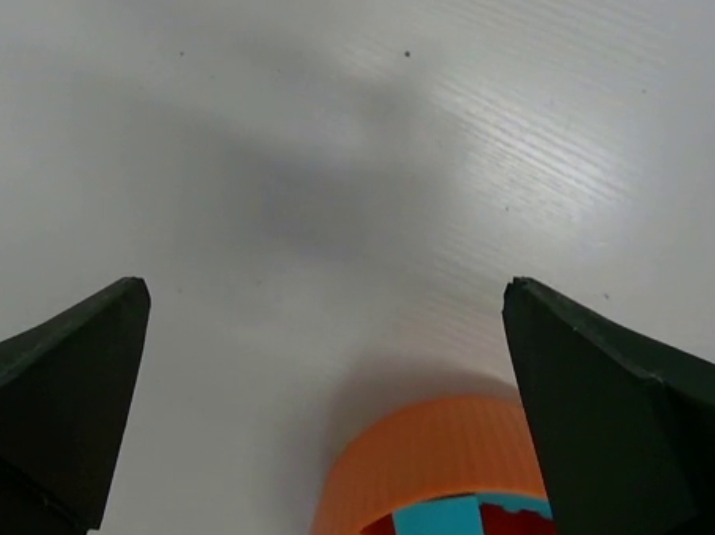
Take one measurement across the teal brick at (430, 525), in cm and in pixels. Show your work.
Actual size ≈ 3.1 cm
Endpoints: (396, 529), (480, 520)
Size in the image = √((480 − 396)² + (529 − 520)²) = 84 px
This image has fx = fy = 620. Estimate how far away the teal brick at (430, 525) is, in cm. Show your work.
Distance = focal length × actual size / size in the image = 620 × 3.1 / 84 = 22.9 cm
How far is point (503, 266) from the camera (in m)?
0.297
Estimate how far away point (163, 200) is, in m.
0.307
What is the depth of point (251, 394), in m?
0.319
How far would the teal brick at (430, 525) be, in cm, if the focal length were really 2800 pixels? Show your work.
Distance = focal length × actual size / size in the image = 2800 × 3.1 / 84 = 103.3 cm
